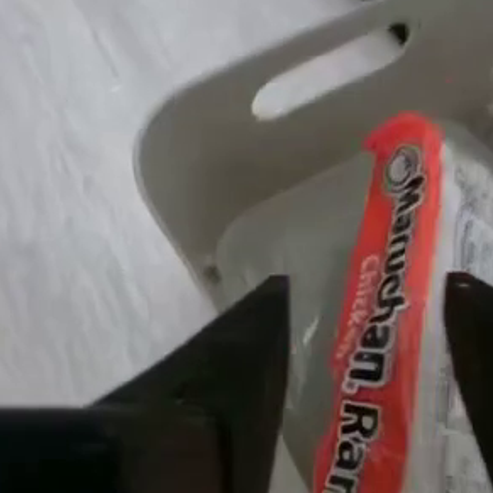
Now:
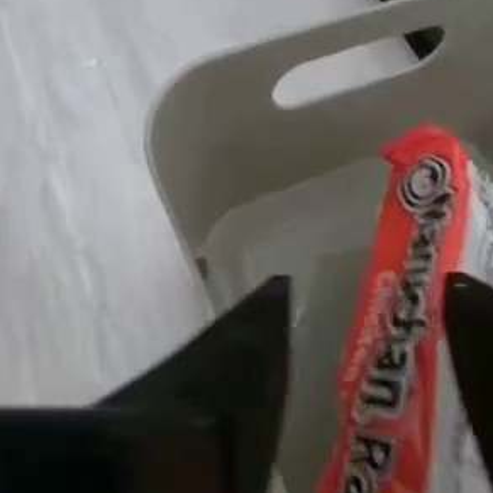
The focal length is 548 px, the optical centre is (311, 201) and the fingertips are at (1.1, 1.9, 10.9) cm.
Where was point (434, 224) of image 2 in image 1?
[410, 207]
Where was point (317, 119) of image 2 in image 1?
[301, 123]
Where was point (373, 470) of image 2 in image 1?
[362, 435]
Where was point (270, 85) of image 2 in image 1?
[248, 100]
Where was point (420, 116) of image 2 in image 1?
[404, 106]
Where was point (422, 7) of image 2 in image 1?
[386, 7]
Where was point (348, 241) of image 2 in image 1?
[338, 232]
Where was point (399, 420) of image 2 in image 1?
[385, 389]
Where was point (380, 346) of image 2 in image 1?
[366, 324]
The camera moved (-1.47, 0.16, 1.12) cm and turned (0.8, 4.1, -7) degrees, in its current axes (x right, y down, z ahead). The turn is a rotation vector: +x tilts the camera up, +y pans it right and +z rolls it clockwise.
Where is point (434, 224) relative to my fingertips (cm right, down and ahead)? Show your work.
Match in image 1: (410, 207)
Lens distortion: small
With the camera's turn undone = (410, 207) rotated by (-0.8, -4.1, 7) degrees = (368, 224)
Disparity in x = 368 − 434 = -66 px
Pixels from centre = 368 − 311 = 57 px
Depth = (focal length × move right − pixels from centre × move ahead) / disparity = (548 × (-1.47) − 57 × 1.12) / (-66) = (-805.56 − 63.84) / (-66) = -869.4 / (-66) = 13.2 cm
Right of the camera = (x − centre x) × depth / focal length = (434 − 311) × 13.2 / 548 = 3.0 cm
Down from the camera = (y − centre y) × depth / focal length = (224 − 201) × 13.2 / 548 = 0.6 cm
From the fingertips = (right, down, depth) − fingertips = (3.0, 0.6, 13.2) − (1.1, 1.9, 10.9) = (1.9, -1.3, 2.3) cm
Is that point where the fingertips would close? no
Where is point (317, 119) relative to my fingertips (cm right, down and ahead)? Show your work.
Match in image 1: (301, 123)
Lens distortion: small
With the camera's turn undone = (301, 123) rotated by (-0.8, -4.1, 7) degrees = (271, 128)
Disparity in x = 271 − 317 = -46 px
Pixels from centre = 271 − 311 = -40 px
Depth = (focal length × move right − pixels from centre × move ahead) / disparity = (548 × (-1.47) − (-40) × 1.12) / (-46) = (-805.56 − (-44.8)) / (-46) = -760.76 / (-46) = 16.5 cm
Right of the camera = (x − centre x) × depth / focal length = (317 − 311) × 16.5 / 548 = 0.2 cm
Down from the camera = (y − centre y) × depth / focal length = (119 − 201) × 16.5 / 548 = -2.5 cm
From the fingertips = (right, down, depth) − fingertips = (0.2, -2.5, 16.5) − (1.1, 1.9, 10.9) = (-0.9, -4.4, 5.6) cm
Is that point where the fingertips would close? no
